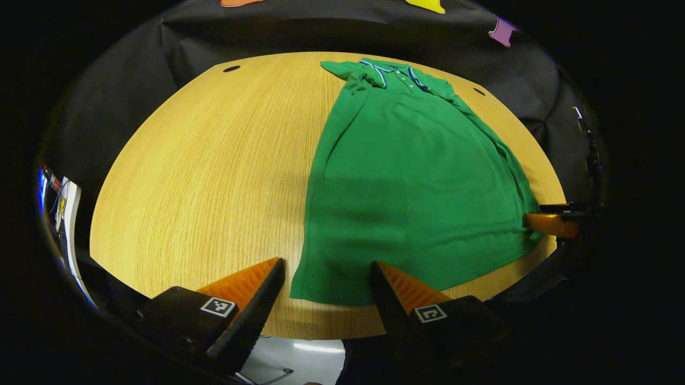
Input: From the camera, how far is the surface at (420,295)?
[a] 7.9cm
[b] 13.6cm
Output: [a]
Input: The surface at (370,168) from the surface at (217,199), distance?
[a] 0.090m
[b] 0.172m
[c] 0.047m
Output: [b]
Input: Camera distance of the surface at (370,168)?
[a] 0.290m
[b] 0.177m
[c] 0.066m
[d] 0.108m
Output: [b]
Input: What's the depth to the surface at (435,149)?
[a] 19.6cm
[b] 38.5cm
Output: [a]
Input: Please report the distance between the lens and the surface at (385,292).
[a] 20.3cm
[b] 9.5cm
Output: [b]
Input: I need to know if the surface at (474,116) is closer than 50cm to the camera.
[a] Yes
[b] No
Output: [a]
